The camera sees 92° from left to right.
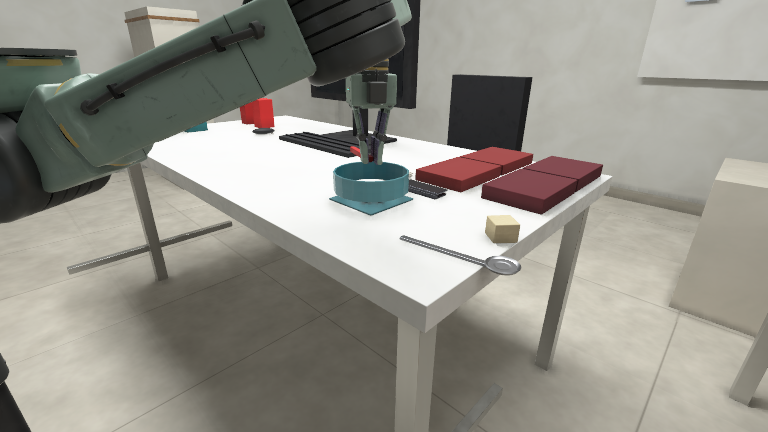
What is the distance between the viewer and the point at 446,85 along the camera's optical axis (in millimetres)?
4259

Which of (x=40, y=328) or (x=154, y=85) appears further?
(x=40, y=328)

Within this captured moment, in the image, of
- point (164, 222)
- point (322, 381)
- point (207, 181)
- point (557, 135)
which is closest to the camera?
point (207, 181)

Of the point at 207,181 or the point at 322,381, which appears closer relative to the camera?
the point at 207,181

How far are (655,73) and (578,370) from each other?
258.7 cm

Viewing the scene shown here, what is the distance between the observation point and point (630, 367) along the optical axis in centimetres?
146.1

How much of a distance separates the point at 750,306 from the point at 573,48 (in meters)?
2.500

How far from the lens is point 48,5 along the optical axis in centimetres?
315.6

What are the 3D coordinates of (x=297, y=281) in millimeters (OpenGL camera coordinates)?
(-463, -350, -2000)

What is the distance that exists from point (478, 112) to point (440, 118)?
2205 millimetres

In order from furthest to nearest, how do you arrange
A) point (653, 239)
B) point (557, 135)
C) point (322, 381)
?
point (557, 135) > point (653, 239) > point (322, 381)

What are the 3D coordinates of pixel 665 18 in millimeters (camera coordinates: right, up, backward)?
(2070, 1452, -2748)

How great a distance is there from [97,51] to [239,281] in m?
3.039

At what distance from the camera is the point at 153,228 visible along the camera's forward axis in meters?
1.892

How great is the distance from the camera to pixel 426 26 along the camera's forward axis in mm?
4232

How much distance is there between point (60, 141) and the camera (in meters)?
0.329

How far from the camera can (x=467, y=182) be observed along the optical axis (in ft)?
3.339

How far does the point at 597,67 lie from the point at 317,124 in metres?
2.591

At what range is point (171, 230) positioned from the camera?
8.437 feet

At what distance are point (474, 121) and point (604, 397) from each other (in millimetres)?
1605

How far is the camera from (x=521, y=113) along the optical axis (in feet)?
6.978

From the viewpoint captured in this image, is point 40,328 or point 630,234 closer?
point 40,328

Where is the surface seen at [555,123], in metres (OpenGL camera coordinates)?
(1.631, 0.880, -3.553)
